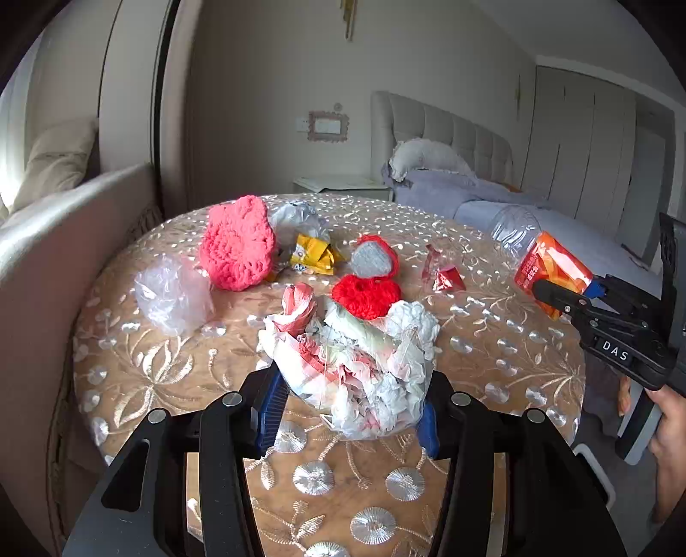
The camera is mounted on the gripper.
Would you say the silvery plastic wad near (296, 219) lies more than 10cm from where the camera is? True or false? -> True
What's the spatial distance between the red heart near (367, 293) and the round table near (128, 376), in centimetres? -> 24.2cm
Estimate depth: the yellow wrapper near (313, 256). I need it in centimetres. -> 31.4cm
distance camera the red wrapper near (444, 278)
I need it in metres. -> 0.299m
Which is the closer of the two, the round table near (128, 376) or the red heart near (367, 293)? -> The round table
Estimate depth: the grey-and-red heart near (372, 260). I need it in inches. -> 11.7in
